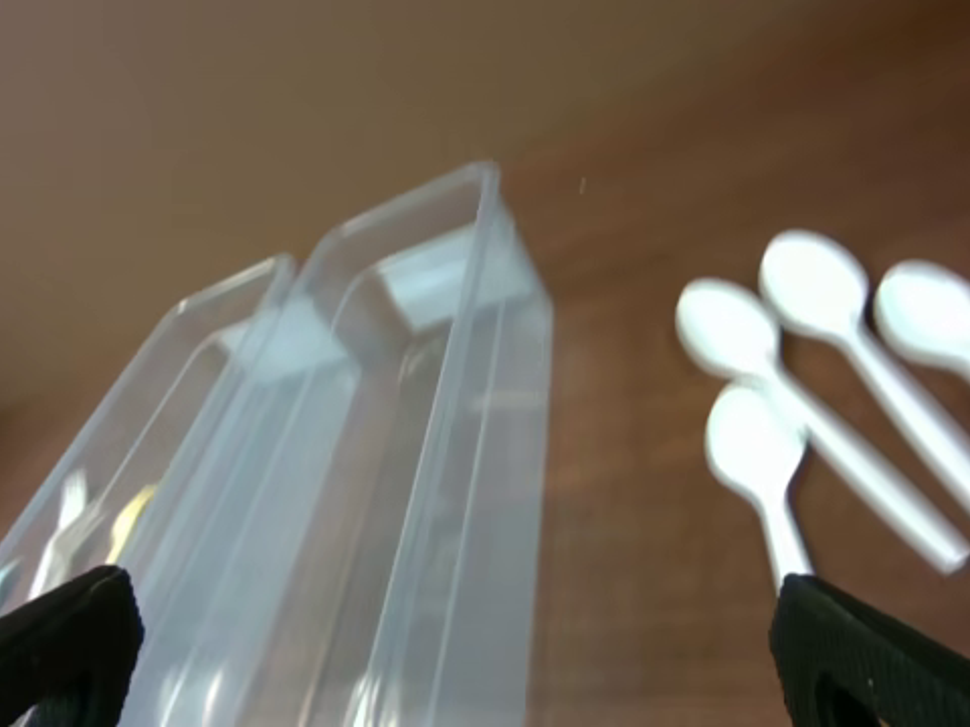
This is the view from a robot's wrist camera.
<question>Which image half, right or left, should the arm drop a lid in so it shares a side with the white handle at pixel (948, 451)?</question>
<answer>right</answer>
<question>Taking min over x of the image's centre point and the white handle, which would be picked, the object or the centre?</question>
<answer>the centre</answer>
